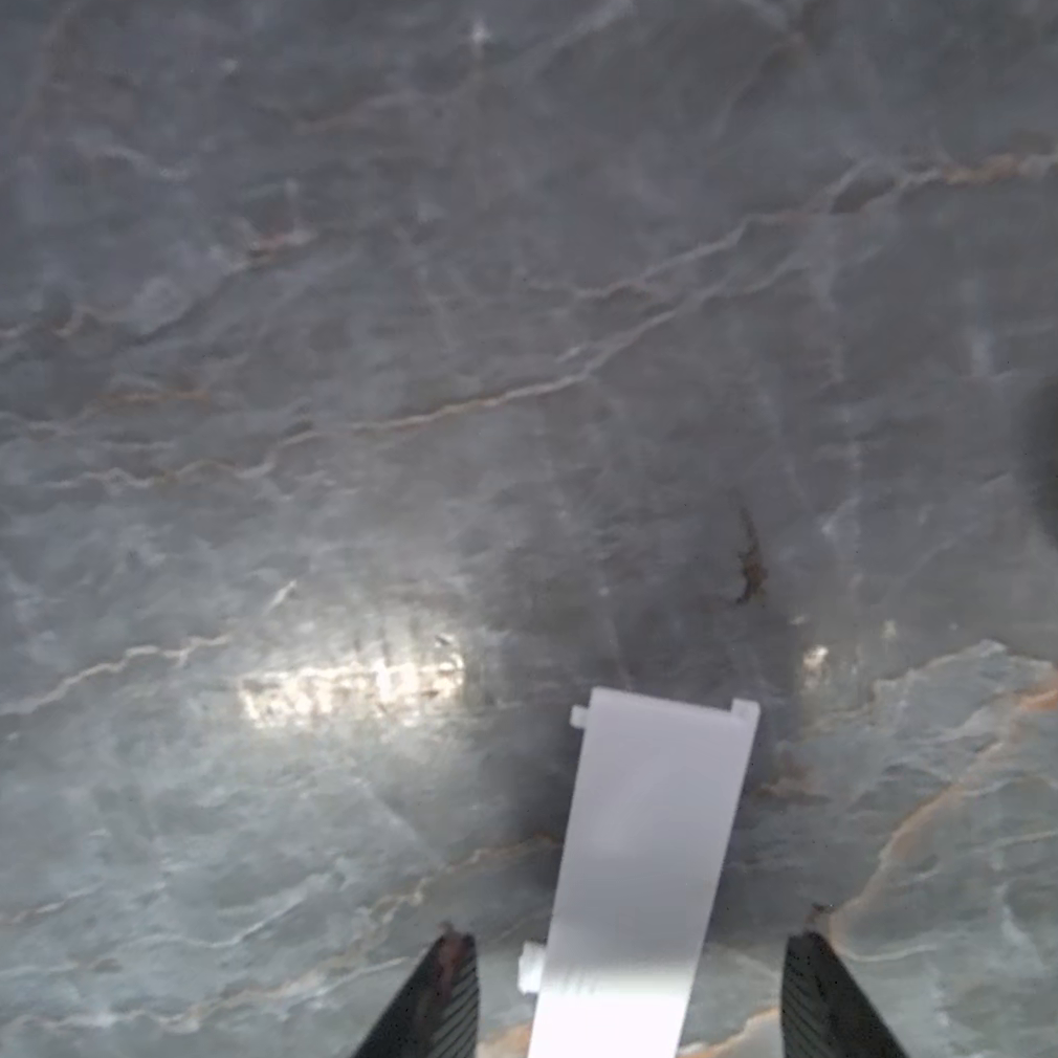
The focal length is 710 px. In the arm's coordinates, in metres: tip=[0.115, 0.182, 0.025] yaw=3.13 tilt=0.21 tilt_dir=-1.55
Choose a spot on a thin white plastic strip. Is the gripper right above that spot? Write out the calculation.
Thin white plastic strip: pixel (664, 755)
Going straight down, the gripper lands at: (629, 896)
Error right in the image ≈ 0.005 m
Error up in the image ≈ 0.023 m
Image right, in the arm's axes = (cos(yaw), sin(yaw)) = (cos(3.13), sin(3.13)) = (-1.000, 0.012)
Image up, in the arm's axes = (-sin(yaw), cos(yaw)) = (-0.012, -1.000)
Move = error right · image right + error up · image up = 0.005 · (-1.000, 0.012) + 0.023 · (-0.012, -1.000) = (-0.005, -0.023) m
Target = tip + move = (0.115, 0.182) + (-0.005, -0.023) = (0.110, 0.159) m
Distance to move = √((-0.005)² + (-0.023)²) = 0.024 m
Lined up (within 0.02 m)? 0.024 ≥ 0.02, so no
